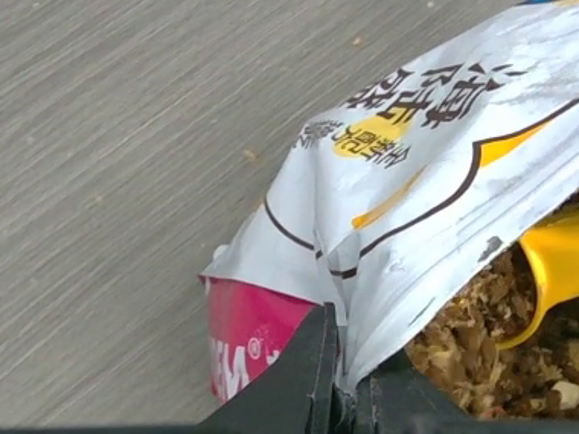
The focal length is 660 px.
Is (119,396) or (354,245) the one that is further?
(119,396)

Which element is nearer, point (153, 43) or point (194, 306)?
point (194, 306)

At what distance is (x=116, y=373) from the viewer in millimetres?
378

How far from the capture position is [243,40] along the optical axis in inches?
16.89

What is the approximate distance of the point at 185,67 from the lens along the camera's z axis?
42.3 centimetres

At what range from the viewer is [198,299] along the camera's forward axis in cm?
38.8

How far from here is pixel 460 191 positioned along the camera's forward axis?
0.388 feet

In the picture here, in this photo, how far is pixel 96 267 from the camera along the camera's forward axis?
1.285 ft

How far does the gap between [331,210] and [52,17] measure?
346 mm

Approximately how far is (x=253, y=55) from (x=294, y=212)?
282 millimetres

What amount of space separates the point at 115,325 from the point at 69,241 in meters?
0.056

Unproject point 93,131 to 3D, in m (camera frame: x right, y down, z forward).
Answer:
(-0.116, -0.051, 0.411)

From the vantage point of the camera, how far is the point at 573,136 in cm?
11.4

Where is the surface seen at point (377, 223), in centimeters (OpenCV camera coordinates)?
(1.7, 0.1, 12.6)

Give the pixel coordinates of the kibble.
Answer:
(503, 351)

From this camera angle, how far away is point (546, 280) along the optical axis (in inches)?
7.16

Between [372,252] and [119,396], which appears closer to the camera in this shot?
[372,252]

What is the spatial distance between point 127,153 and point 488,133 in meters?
0.314
